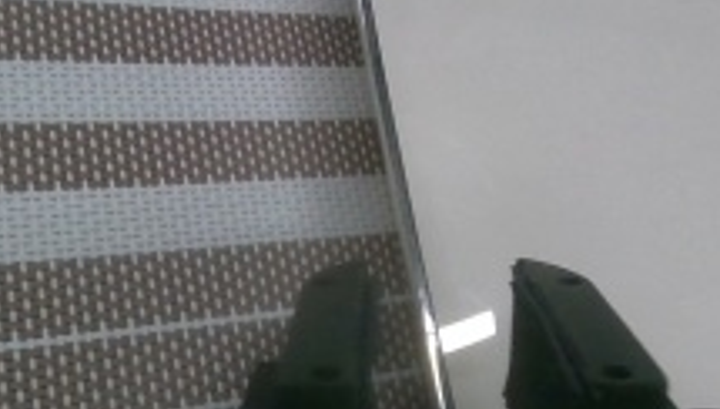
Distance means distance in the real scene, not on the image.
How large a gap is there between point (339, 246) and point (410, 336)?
1.9 centimetres

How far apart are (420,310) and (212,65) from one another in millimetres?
58

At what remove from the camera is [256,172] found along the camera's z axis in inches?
4.82

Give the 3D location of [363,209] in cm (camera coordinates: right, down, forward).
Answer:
(0.1, 0.1, 12.7)

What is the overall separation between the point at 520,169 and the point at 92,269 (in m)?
0.082

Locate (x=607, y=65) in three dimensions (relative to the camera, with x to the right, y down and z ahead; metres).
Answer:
(0.056, -0.031, 0.167)

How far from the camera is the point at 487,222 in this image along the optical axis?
0.135 m

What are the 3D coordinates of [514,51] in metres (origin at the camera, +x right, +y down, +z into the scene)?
(0.033, -0.032, 0.157)

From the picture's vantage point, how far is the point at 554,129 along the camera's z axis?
5.98 inches

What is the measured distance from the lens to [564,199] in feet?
0.475

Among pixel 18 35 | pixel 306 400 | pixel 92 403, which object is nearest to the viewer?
pixel 306 400

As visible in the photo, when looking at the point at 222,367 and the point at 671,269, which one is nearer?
the point at 222,367

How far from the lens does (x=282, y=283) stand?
11.5cm

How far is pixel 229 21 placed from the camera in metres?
0.133

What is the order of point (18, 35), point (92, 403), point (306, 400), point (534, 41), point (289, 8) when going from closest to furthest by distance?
1. point (306, 400)
2. point (92, 403)
3. point (18, 35)
4. point (289, 8)
5. point (534, 41)

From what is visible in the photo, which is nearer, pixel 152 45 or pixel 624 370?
pixel 624 370

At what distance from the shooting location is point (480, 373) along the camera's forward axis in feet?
0.395

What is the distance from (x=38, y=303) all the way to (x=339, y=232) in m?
0.048

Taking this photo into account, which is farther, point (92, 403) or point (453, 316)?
point (453, 316)

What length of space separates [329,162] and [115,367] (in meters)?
0.050

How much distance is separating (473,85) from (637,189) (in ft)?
0.137

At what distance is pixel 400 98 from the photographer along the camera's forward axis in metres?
0.140

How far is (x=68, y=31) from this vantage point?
12.1cm
